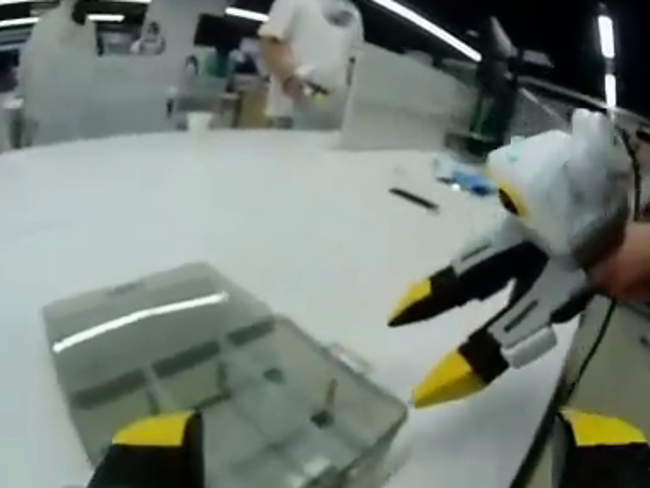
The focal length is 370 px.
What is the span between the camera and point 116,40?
11.615 feet

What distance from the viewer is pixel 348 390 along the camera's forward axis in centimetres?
21.8

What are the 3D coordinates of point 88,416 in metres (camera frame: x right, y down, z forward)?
(-0.136, 0.092, 0.156)

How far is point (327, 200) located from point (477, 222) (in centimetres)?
31.1

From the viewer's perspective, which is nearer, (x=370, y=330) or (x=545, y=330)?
(x=545, y=330)

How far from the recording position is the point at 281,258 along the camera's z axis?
431mm

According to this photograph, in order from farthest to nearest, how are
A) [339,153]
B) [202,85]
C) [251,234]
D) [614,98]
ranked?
1. [614,98]
2. [202,85]
3. [339,153]
4. [251,234]

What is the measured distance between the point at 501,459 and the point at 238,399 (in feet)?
0.630

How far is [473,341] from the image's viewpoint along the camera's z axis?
0.203 meters

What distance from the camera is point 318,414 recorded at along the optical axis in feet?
0.758

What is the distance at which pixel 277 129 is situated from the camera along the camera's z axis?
4.776 ft

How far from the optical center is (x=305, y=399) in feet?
0.797

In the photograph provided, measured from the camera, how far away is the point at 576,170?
0.487 feet

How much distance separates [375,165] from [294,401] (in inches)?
34.51

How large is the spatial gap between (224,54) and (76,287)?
3905 mm

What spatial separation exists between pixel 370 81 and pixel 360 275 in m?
0.914

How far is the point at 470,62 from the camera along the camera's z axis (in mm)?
4220

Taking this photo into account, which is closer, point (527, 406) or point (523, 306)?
point (523, 306)

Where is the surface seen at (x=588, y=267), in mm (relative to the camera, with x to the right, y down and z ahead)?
(154, 12, 174)

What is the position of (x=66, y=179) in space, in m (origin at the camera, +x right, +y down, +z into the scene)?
(-0.502, -0.127, 0.565)

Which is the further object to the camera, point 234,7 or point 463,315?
point 234,7

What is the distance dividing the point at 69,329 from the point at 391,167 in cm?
96.0

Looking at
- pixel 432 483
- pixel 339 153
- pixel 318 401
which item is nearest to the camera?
pixel 432 483
